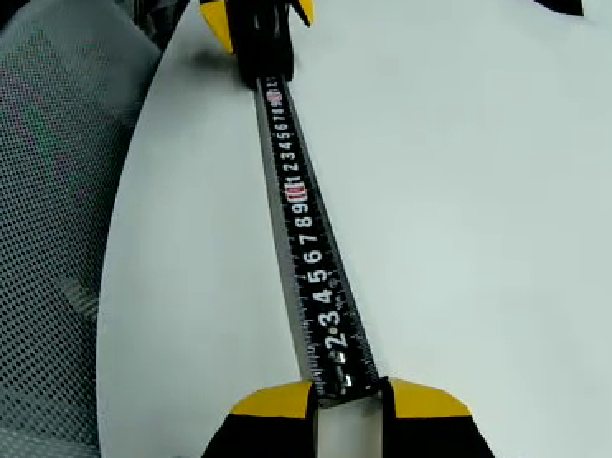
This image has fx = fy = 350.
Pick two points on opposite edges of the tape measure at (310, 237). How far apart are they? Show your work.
Actual size ≈ 2.6 cm
Edges: (277, 248), (331, 231)
Size in pixels = √((331 − 277)² + (248 − 231)²) = 57 px
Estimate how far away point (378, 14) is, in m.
0.356
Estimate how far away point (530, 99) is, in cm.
24.4
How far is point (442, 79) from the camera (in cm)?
25.9
